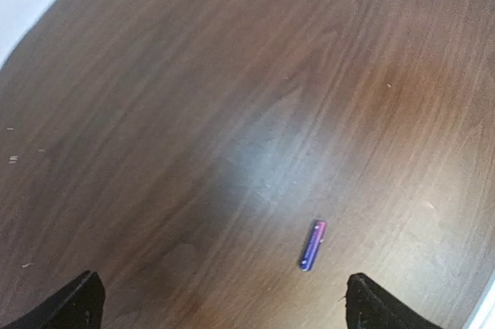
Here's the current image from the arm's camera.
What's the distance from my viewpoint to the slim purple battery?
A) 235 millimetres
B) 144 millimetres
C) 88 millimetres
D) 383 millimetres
A
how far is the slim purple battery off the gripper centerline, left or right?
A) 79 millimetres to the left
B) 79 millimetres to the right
B
